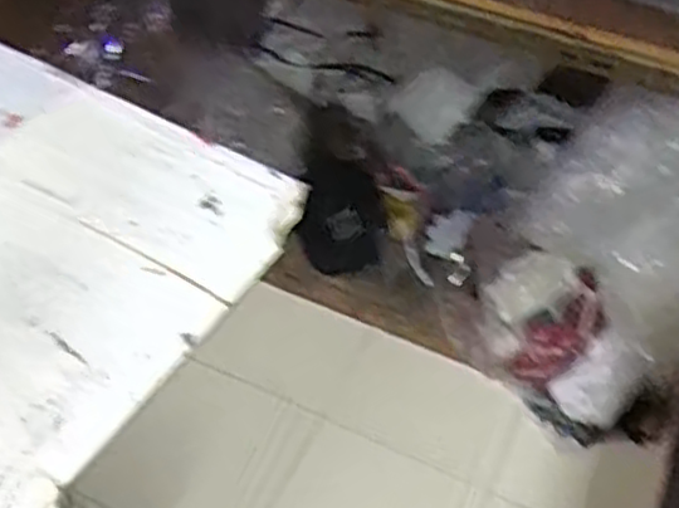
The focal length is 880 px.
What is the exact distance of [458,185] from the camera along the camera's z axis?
1.89 meters

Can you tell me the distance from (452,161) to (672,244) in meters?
0.60

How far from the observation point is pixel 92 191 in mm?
732

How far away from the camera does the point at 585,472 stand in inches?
58.01

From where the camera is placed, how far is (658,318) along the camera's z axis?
144.2 cm

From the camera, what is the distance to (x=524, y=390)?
1526 millimetres

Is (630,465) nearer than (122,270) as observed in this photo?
No

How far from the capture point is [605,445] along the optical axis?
4.856 ft

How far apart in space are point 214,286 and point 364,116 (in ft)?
4.05

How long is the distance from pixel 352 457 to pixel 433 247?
48.0 centimetres

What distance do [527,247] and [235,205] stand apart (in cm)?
106.6

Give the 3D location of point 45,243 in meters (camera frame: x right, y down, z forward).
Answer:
(-0.229, -0.008, 0.683)

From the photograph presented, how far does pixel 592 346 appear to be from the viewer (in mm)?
1537

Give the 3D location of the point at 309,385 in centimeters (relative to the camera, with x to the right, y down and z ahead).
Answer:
(-5.0, 22.4, 150.3)

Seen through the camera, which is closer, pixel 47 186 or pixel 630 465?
pixel 47 186

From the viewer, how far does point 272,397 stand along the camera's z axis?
1.48 m

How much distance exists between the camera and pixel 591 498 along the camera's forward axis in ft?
4.76

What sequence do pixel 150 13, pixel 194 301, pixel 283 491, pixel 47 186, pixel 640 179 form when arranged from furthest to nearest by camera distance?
pixel 150 13, pixel 640 179, pixel 283 491, pixel 47 186, pixel 194 301

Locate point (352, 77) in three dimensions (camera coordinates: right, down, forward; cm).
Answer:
(2.8, -37.4, 184.3)

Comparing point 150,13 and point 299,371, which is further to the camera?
point 150,13

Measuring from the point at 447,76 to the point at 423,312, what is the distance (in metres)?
0.49

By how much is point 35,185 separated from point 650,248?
1.00 metres

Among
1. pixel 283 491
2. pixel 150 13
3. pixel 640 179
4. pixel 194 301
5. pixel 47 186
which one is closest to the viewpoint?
pixel 194 301
